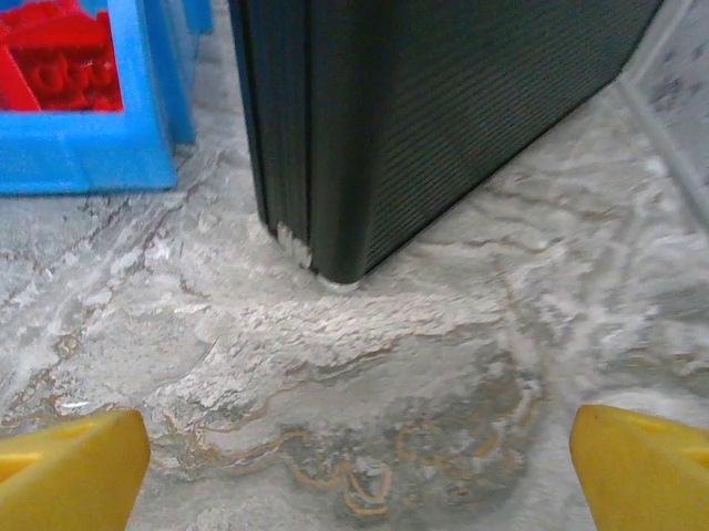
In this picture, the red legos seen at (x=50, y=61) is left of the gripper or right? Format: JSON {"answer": "left"}
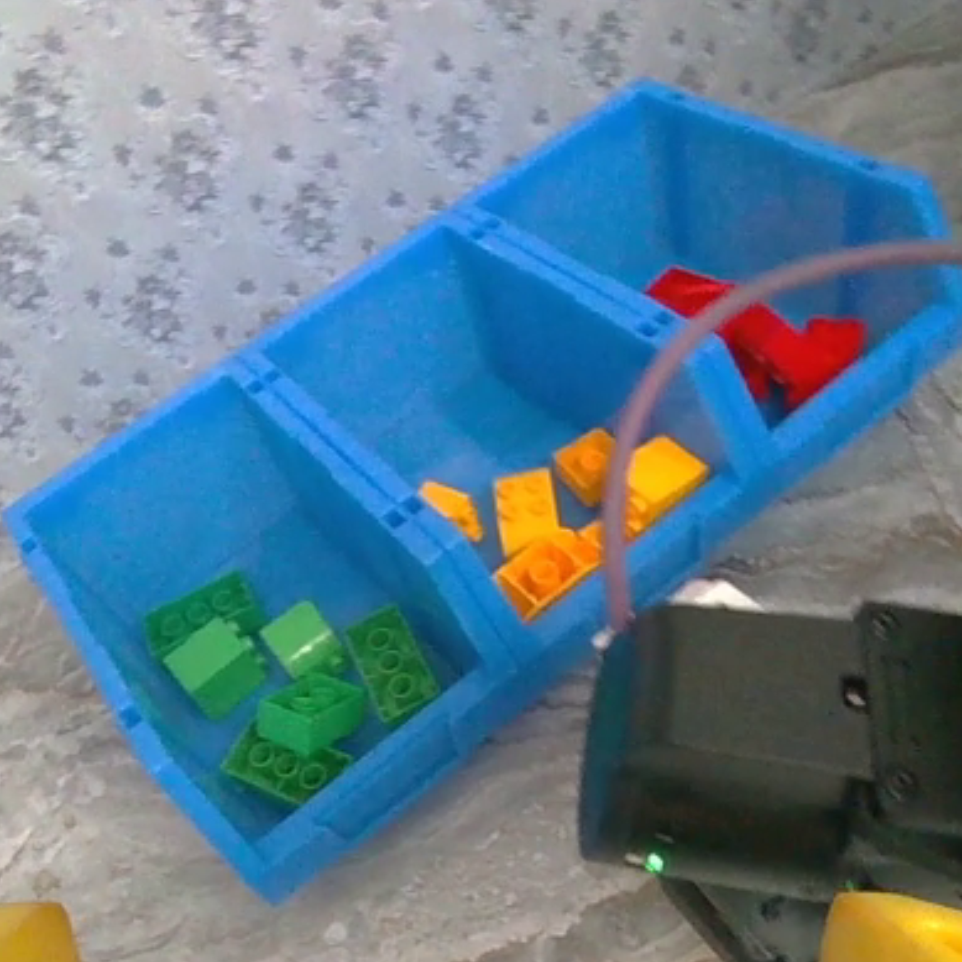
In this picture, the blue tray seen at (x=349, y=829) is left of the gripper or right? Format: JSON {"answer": "left"}
